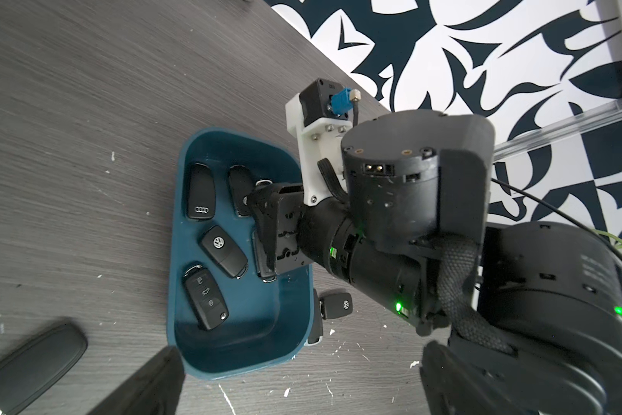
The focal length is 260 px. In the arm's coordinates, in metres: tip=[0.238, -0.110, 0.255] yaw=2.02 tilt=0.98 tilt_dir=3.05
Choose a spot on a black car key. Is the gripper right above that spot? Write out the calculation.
Black car key: at (202, 288)
Where the gripper would land: (163, 327)
Error right in the image ~ 0.031 m
Error up in the image ~ 0.038 m
Image right, in the arm's axes = (cos(yaw), sin(yaw)) = (cos(2.02), sin(2.02)) = (-0.434, 0.901)
Image up, in the arm's axes = (-sin(yaw), cos(yaw)) = (-0.901, -0.434)
Move = error right * image right + error up * image up = 0.031 * (-0.434, 0.901) + 0.038 * (-0.901, -0.434) = (-0.048, 0.011) m
Target = tip + move = (0.238, -0.110) + (-0.048, 0.011) = (0.190, -0.099) m
Distance to move = sqrt((-0.048)**2 + 0.011**2) = 0.049 m
Lined up (within 0.02 m)? 0.049 >= 0.02, so no
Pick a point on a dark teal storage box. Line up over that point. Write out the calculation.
Dark teal storage box: at (258, 339)
Where the gripper would land: (163, 327)
Error right in the image ~ 0.108 m
Error up in the image ~ -0.016 m
Image right, in the arm's axes = (cos(yaw), sin(yaw)) = (cos(2.02), sin(2.02)) = (-0.434, 0.901)
Image up, in the arm's axes = (-sin(yaw), cos(yaw)) = (-0.901, -0.434)
Move = error right * image right + error up * image up = 0.108 * (-0.434, 0.901) + (-0.016) * (-0.901, -0.434) = (-0.032, 0.104) m
Target = tip + move = (0.238, -0.110) + (-0.032, 0.104) = (0.206, -0.006) m
Distance to move = sqrt((-0.032)**2 + 0.104**2) = 0.109 m
Lined up to begin with (within 0.02 m)? 0.109 >= 0.02, so no
